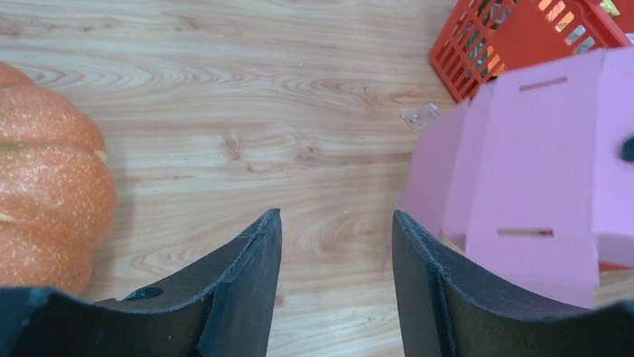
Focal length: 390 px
Question: To get the orange pumpkin at (32, 187) out of the picture by the shortest sideways route, do I slide it right or left?
Answer: left

Question: Should a planner that only sees the right half of the picture be able to grasp the red basket at (529, 3)?
Answer: yes

Question: Which border of the frame, left or right, lies furthest from the orange pumpkin at (32, 187)?
Answer: right

